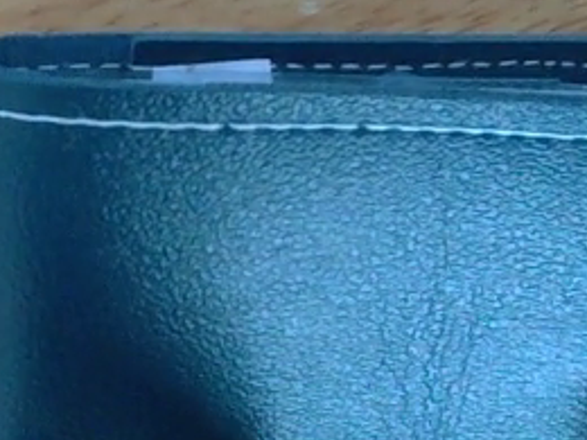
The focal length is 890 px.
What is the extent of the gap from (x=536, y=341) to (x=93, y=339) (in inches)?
1.75

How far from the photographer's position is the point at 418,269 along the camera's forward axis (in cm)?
8.5

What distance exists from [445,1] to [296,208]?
3.1cm

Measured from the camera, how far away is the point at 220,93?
0.07m

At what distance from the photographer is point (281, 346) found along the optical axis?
0.277ft

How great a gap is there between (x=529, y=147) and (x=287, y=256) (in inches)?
0.94

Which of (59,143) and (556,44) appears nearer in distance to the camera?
(59,143)

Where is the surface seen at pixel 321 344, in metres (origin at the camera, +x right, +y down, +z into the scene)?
(0.003, 0.012, 0.086)

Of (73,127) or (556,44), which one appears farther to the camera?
(556,44)

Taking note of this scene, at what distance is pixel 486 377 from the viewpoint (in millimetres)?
92

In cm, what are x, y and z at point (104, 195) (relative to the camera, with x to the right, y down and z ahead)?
(-1.6, -0.2, 7.3)

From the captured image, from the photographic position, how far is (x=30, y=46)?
7.9 centimetres

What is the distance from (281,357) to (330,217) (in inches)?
0.60

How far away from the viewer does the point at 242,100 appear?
0.238 feet

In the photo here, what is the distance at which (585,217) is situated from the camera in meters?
0.09

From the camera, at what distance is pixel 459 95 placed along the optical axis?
0.08m

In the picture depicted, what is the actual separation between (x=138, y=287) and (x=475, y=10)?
0.154 feet

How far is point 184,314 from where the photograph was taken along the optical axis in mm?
80

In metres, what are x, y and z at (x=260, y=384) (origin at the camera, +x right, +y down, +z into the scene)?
(-0.003, 0.016, 0.086)

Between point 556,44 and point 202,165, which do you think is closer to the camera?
point 202,165

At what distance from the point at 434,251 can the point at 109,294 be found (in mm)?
30
